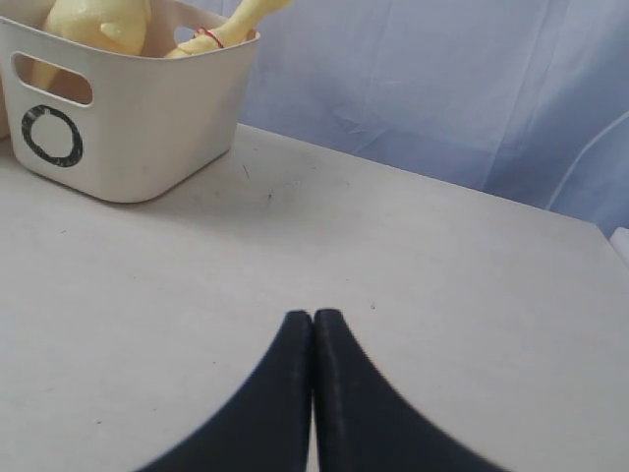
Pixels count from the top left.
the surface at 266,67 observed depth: 794 mm
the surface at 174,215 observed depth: 471 mm
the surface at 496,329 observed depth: 444 mm
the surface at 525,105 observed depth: 742 mm
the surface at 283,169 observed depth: 609 mm
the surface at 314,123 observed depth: 822 mm
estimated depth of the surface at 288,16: 747 mm
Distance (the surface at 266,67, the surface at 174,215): 408 mm
